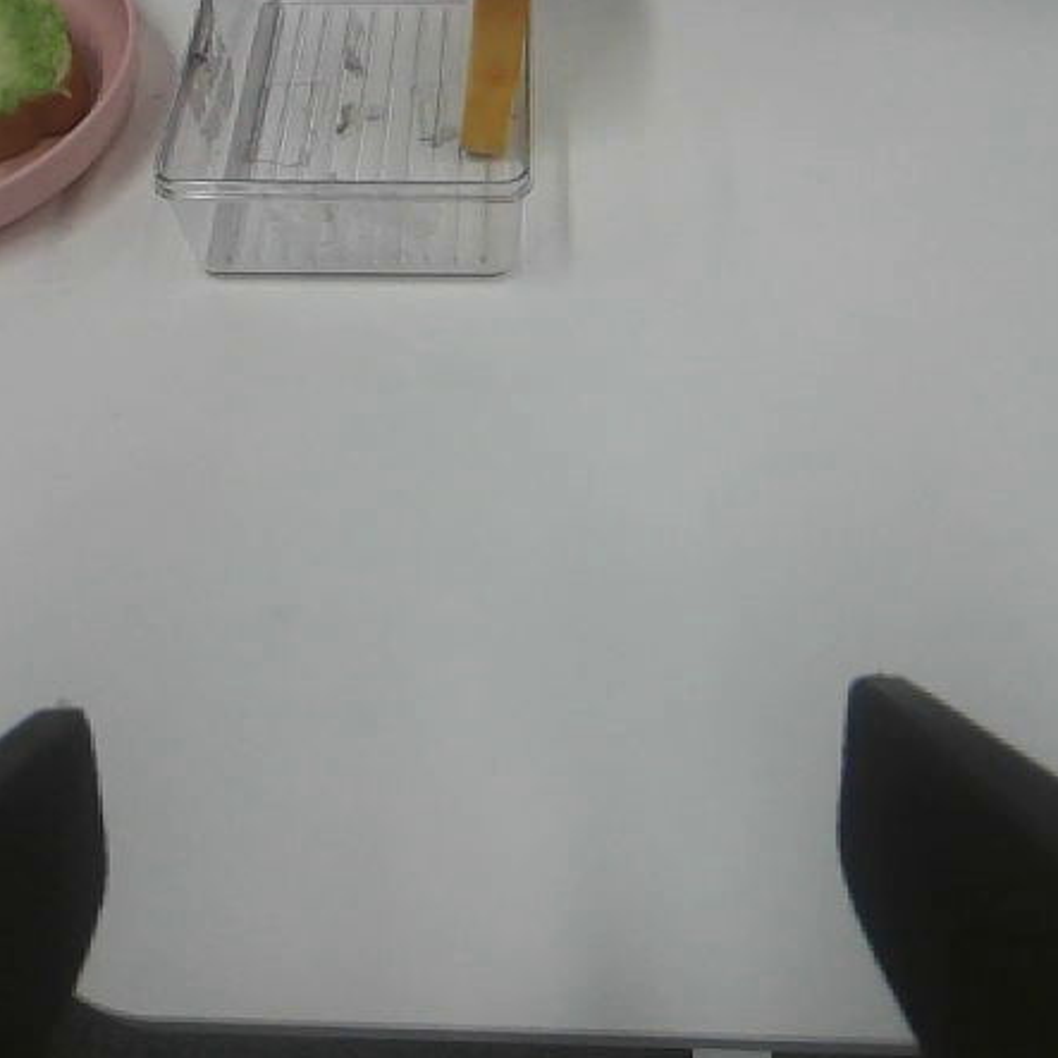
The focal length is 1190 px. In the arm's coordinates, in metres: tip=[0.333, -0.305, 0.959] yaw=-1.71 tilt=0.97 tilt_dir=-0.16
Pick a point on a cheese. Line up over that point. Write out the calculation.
Cheese: at (493, 101)
Spot straight below the gripper: below the picture
Gap right in the picture ≈ 0.027 m
Gap up in the picture ≈ 0.332 m
Picture right, in the arm's axes = (cos(yaw), sin(yaw)) = (cos(-1.71), sin(-1.71)) = (-0.139, -0.990)
Picture up, in the arm's axes = (-sin(yaw), cos(yaw)) = (0.990, -0.139)
Move = gap right × picture right + gap up × picture up = 0.027 × (-0.139, -0.990) + 0.332 × (0.990, -0.139) = (0.325, -0.073) m
Goal = tip + move = (0.333, -0.305) + (0.325, -0.073) = (0.658, -0.378) m
Length of the move = √(0.325² + (-0.073)²) = 0.333 m
Already lined up (within 0.02 m)? 0.333 ≥ 0.02, so no
